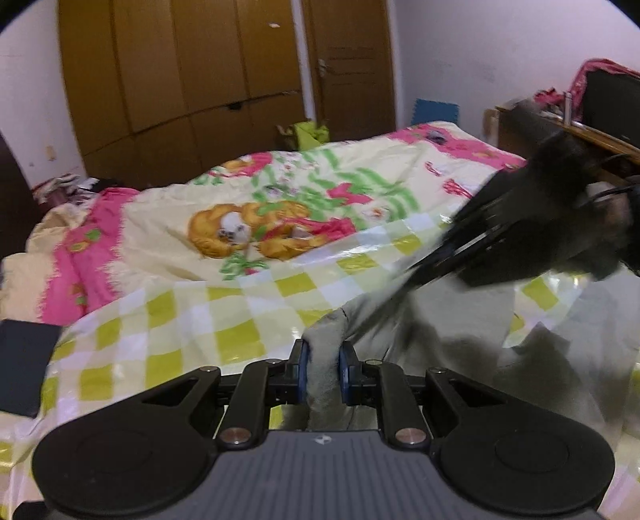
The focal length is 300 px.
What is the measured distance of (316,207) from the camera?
25.61 inches

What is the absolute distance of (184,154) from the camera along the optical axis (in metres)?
1.799

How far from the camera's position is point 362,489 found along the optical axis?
4.4cm

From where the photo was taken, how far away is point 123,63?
1243 millimetres

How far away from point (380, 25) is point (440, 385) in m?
3.158

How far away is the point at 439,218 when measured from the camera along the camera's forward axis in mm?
569

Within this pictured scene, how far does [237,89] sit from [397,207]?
1.727 metres

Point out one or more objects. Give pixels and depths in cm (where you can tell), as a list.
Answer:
- green-checked plastic sheet (200,320): 38.7 cm
- cartoon-print quilt (260,200)
- desk (599,141)

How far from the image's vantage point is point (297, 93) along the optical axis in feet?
6.127

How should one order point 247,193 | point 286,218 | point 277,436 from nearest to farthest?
point 277,436, point 286,218, point 247,193

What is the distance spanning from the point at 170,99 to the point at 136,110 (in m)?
0.254

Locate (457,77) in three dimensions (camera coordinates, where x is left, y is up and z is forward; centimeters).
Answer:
(-112.9, 166.5, 191.1)

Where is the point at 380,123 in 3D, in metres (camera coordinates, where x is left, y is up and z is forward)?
(-0.581, 1.542, 2.708)

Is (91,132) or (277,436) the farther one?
(91,132)

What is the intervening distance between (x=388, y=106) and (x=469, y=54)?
3.569 feet

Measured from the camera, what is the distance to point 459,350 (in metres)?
0.279

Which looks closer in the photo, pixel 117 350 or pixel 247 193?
pixel 117 350

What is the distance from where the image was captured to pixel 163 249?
1.991 feet
